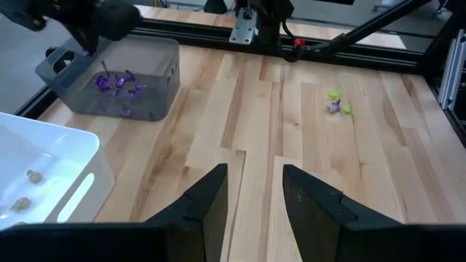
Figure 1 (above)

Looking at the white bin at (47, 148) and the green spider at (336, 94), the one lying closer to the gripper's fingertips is the white bin.
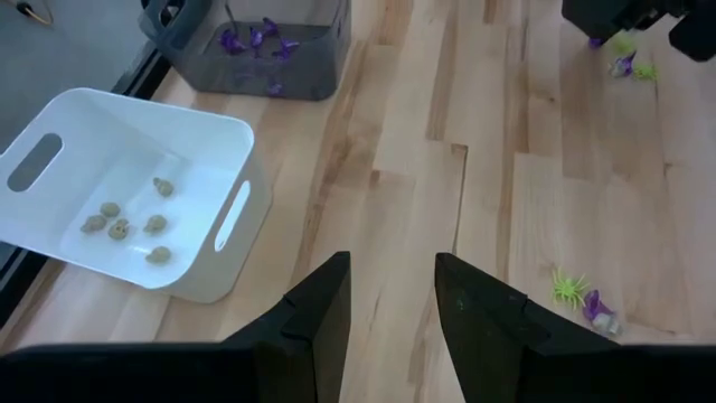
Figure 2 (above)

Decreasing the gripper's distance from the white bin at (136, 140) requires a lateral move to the left.
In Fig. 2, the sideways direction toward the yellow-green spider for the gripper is right.
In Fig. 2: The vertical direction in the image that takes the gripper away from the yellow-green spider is up.
